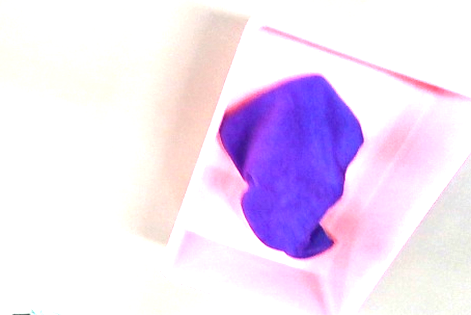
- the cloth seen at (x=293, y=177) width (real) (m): 0.14
